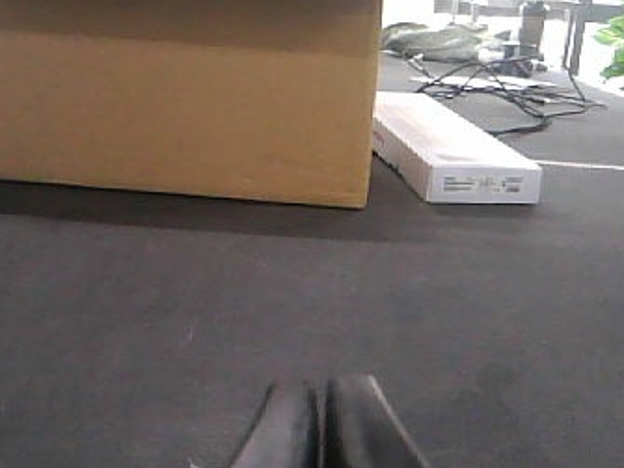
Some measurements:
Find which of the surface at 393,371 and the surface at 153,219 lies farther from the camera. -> the surface at 153,219
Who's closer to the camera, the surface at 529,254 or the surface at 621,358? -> the surface at 621,358
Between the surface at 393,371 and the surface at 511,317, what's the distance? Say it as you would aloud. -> fifteen centimetres
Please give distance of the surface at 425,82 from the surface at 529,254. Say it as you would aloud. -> one hundred thirty-one centimetres
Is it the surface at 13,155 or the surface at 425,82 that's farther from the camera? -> the surface at 425,82
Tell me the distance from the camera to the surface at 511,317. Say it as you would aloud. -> seventy-two centimetres
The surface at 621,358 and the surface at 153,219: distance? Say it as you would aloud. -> forty-seven centimetres
